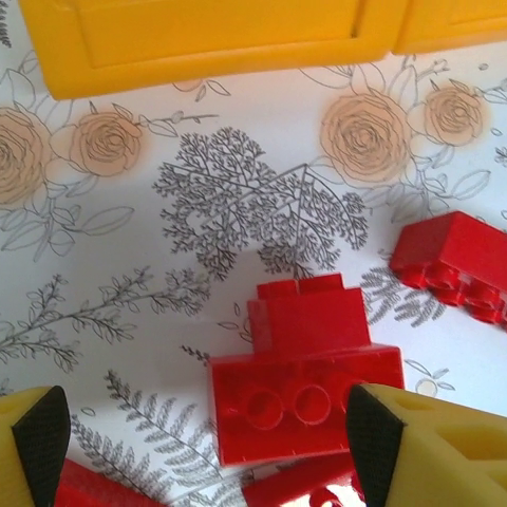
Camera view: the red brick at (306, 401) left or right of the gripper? right
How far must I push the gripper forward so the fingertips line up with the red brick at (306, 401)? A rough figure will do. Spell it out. three centimetres
